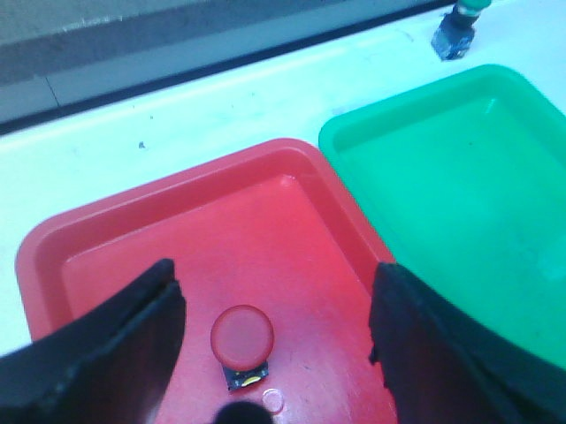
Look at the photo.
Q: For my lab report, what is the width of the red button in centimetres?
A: 3.8 cm.
